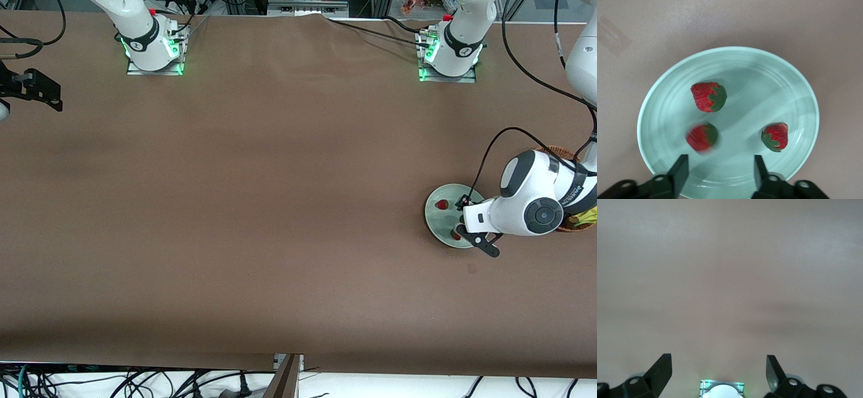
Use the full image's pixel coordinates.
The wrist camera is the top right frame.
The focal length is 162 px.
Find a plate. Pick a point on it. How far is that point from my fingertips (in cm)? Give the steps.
Where the fingertips would meet: at (721, 161), depth ≈ 16.4 cm
Plate: at (796, 86), depth ≈ 17.0 cm
Ahead = object depth - fingertip depth = 17.0 - 16.4 = 0.6 cm
Right of the fingertips ≈ 8.0 cm
Down from the fingertips ≈ -7.8 cm
Total distance = √(ahead² + right² + down²) = √(0.6² + 8.0² + (-7.8)²) = 11.2 cm
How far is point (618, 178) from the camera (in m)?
0.205
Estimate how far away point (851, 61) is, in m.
0.190
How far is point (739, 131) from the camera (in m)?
0.197
